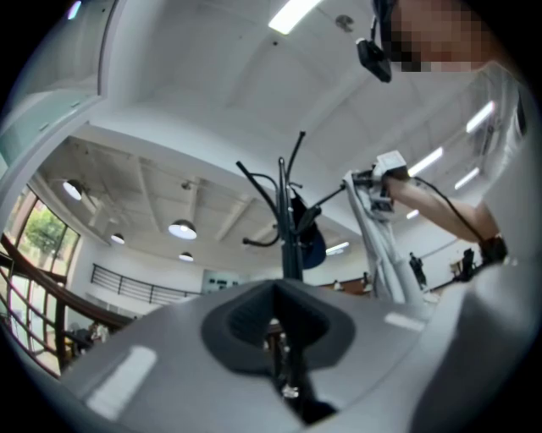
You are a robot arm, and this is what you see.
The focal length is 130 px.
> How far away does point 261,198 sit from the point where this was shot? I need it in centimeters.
Looks like 134.7 cm.
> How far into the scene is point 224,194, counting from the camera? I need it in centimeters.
311.5 cm or so.
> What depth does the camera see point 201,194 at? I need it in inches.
I'd estimate 126.2 in.
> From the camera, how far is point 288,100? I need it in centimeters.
168.4 cm, roughly.
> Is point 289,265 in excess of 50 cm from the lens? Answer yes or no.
no
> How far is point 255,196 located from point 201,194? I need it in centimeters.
260.5 cm
